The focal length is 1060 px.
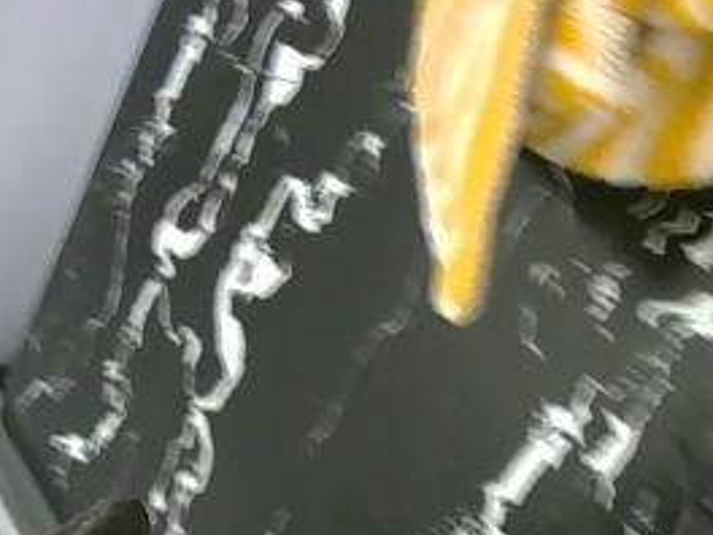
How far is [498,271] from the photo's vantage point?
27.5 cm

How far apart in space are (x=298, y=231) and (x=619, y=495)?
0.436 ft

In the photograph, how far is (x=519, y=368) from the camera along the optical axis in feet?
0.882

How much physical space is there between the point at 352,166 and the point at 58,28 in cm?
16.7

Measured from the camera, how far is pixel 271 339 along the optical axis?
0.338 metres

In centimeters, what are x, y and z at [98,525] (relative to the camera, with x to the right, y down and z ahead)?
(-3.2, 3.2, 13.1)

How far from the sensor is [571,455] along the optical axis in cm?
25.7

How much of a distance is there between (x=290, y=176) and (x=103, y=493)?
0.154 meters

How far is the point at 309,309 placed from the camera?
326 mm

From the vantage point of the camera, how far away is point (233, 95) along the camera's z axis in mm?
354

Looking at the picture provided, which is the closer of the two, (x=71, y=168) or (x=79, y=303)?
(x=79, y=303)

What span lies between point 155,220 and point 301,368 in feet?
0.300

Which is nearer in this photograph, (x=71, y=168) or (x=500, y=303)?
(x=500, y=303)

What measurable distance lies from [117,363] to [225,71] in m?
0.117

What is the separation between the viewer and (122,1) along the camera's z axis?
0.422 metres

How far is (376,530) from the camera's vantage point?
30.3 cm

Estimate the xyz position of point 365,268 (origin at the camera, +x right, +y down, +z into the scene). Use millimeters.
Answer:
(3, 1, 309)

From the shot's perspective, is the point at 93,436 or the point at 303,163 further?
the point at 93,436

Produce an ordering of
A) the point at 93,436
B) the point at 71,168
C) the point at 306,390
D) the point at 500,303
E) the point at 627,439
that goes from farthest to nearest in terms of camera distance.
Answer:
the point at 71,168 > the point at 93,436 > the point at 306,390 > the point at 500,303 > the point at 627,439

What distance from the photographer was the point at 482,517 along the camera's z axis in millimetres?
275

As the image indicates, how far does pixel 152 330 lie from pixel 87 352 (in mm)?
43

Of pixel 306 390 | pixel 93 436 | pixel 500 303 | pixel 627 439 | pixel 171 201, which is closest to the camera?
pixel 627 439

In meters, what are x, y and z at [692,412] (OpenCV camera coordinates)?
(0.077, 0.033, 0.235)
